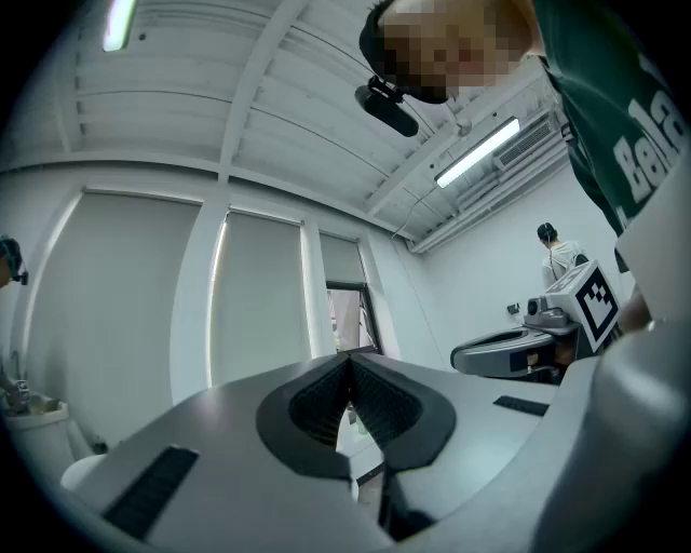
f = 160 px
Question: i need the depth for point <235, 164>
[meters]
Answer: roughly 1.115 meters

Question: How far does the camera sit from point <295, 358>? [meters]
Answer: roughly 1.169 meters

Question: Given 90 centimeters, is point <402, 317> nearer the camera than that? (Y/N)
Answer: N

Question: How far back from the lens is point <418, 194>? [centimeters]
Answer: roughly 201.4 centimeters

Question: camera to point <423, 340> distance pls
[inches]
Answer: roughly 72.9 inches

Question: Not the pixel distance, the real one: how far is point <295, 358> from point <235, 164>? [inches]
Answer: roughly 68.1 inches

